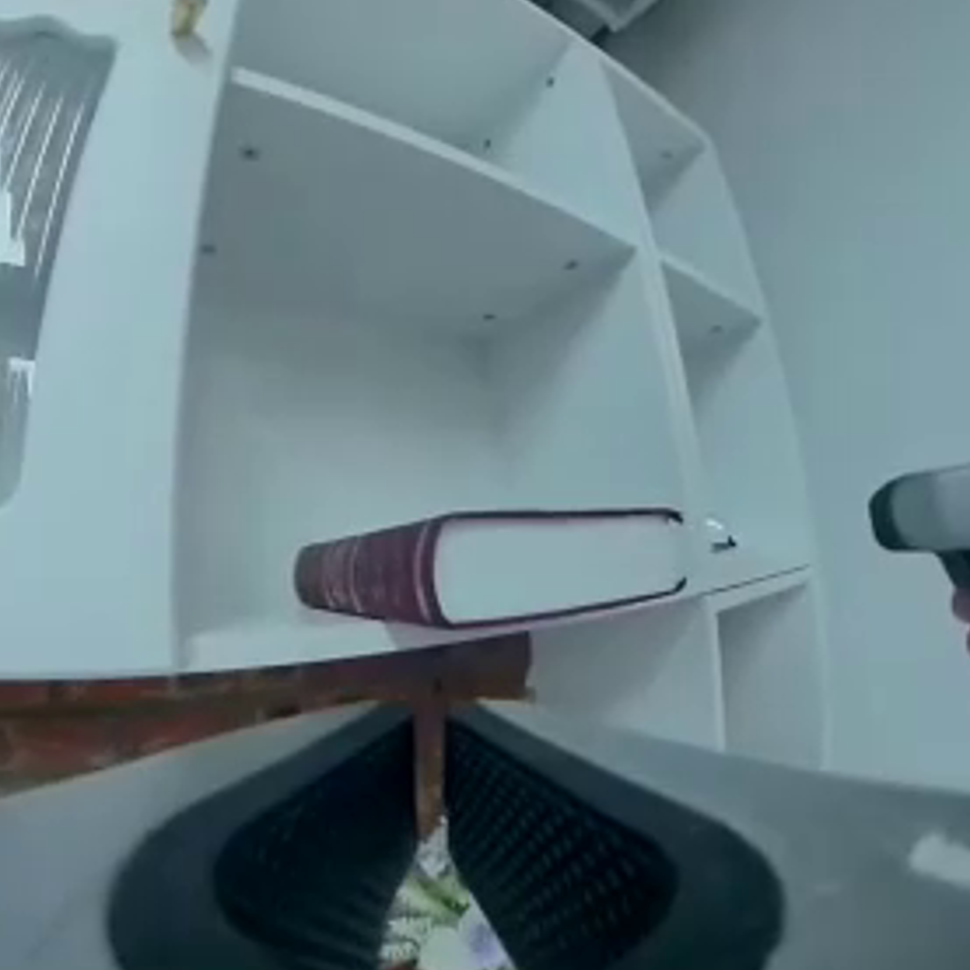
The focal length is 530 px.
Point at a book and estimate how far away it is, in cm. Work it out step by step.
Position in the image: (477, 569)
Edges: (484, 513), (496, 625)
Apparent span = √((496 − 484)² + (625 − 513)²) = 113 px
Actual span ≈ 4.5 cm
Distance = focal length × actual span / apparent span = 530 × 4.5 / 113 = 21.1 cm
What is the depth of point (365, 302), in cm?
54.4
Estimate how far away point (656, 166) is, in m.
0.734
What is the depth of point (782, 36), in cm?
83.5
